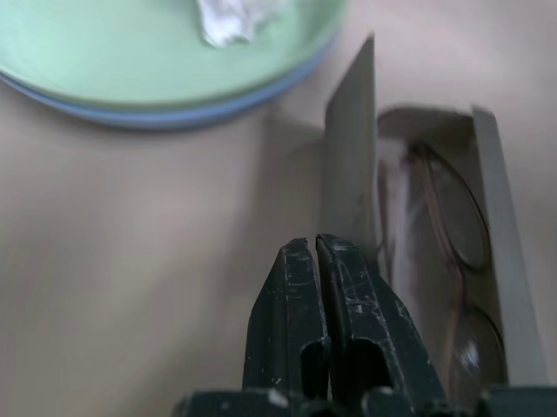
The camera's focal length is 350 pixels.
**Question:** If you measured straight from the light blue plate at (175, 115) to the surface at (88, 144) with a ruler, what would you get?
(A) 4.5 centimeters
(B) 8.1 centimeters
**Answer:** (A)

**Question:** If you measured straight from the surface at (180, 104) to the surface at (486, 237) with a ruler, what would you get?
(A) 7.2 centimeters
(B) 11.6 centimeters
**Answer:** (B)

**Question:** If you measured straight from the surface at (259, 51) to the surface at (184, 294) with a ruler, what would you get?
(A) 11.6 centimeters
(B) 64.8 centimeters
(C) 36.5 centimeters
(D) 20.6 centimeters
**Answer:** (A)

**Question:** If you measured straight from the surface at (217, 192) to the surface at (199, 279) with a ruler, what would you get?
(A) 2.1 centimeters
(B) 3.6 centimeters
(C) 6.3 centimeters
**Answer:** (B)

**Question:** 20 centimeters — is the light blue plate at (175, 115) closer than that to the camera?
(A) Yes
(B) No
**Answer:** (A)

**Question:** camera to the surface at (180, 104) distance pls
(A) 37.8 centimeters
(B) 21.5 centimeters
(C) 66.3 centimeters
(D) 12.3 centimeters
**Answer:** (D)

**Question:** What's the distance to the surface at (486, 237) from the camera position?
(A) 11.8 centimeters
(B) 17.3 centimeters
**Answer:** (A)

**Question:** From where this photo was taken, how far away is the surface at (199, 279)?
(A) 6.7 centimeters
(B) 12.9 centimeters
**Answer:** (B)

